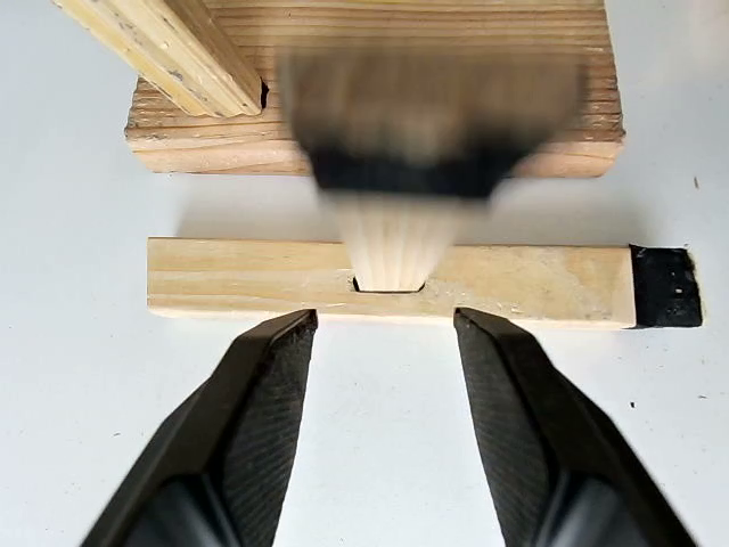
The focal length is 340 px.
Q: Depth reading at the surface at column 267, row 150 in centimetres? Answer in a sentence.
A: That's 17.0 centimeters.
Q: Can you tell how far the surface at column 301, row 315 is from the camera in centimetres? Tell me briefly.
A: 9.4 centimeters or so.
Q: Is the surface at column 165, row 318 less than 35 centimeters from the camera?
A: yes
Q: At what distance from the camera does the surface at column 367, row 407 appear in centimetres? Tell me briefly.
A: Roughly 15.8 centimeters.
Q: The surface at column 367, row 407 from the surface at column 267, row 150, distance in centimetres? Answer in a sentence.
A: They're about 13.3 centimeters apart.
